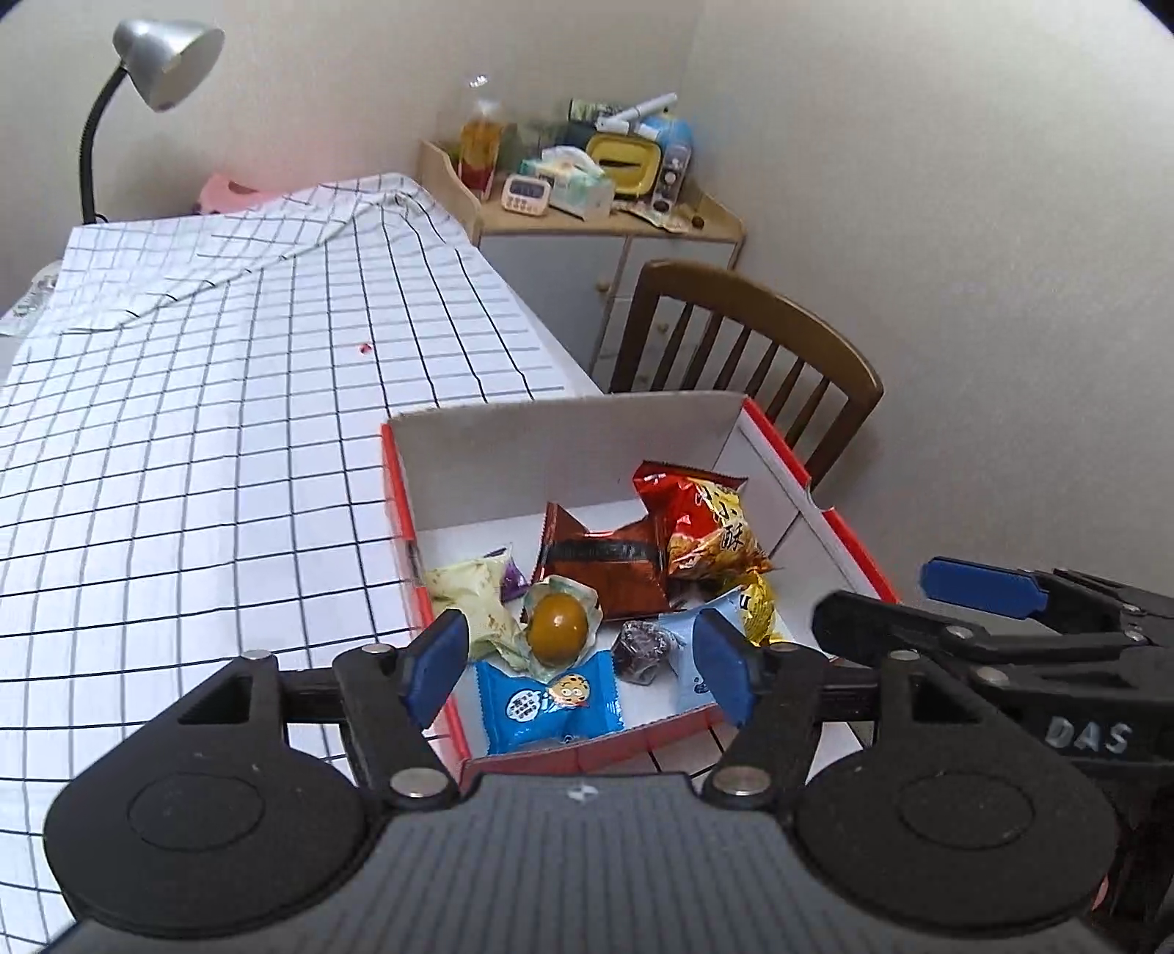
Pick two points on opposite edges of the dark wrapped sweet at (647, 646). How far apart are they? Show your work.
Physical size ≈ 4.2 cm
Endpoints: (632, 683), (658, 623)
Apparent size = √((658 − 632)² + (683 − 623)²) = 65 px
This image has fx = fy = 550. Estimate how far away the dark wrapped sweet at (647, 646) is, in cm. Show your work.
Depth = focal length × physical size / apparent size = 550 × 4.2 / 65 = 35.5 cm
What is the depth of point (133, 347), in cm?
46.2
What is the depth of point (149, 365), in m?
0.449
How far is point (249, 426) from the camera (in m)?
0.428
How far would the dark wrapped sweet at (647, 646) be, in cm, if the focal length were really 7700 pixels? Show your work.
Depth = focal length × physical size / apparent size = 7700 × 4.2 / 65 = 497.5 cm
